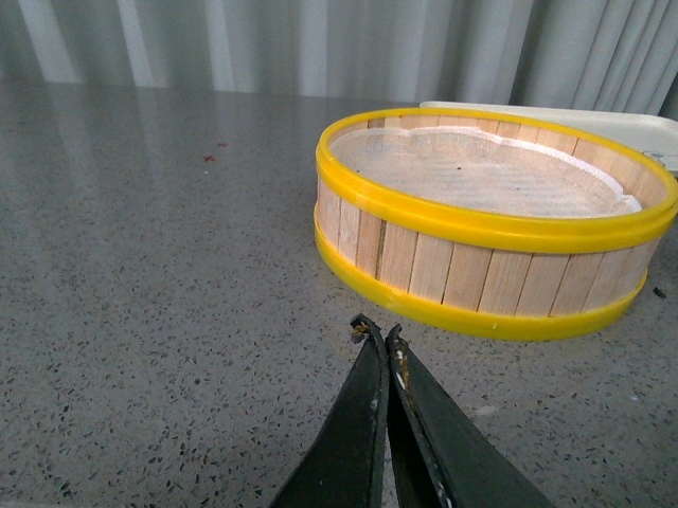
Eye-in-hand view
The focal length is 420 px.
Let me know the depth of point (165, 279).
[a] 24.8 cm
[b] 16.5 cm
[a] 24.8 cm
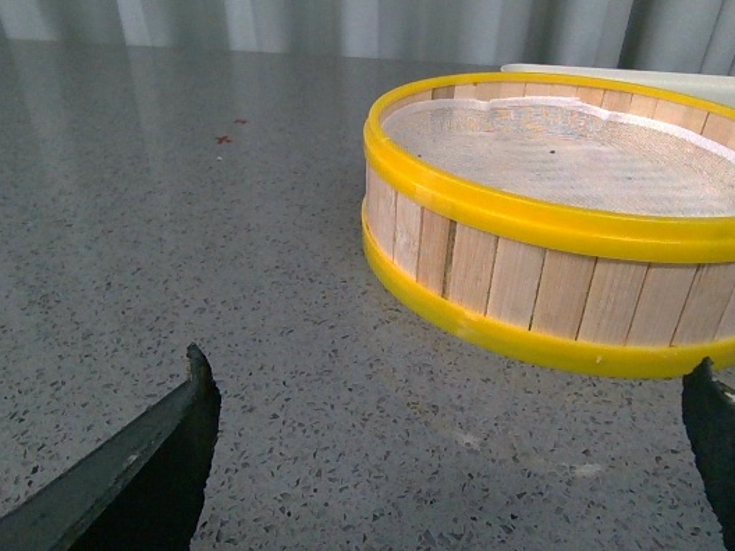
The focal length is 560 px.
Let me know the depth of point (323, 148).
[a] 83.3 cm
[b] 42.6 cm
[b] 42.6 cm
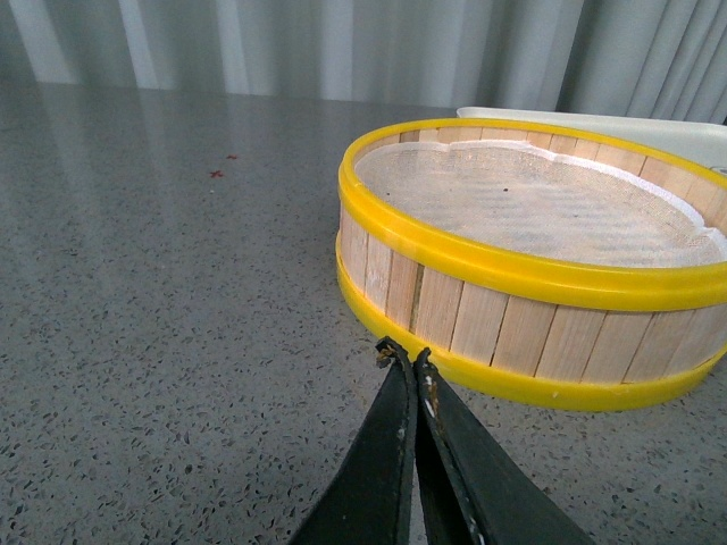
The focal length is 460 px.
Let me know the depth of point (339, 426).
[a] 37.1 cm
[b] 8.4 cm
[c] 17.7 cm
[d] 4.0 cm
[c] 17.7 cm
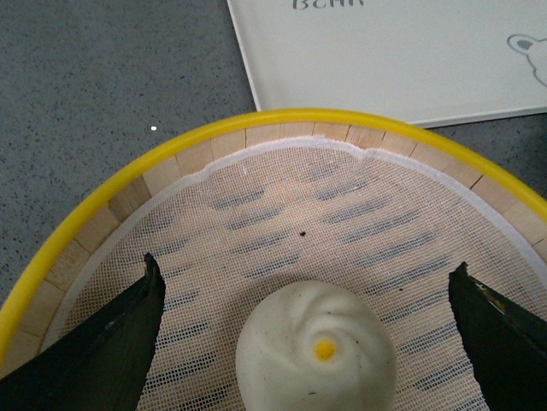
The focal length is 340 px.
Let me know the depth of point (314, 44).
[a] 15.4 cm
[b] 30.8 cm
[b] 30.8 cm
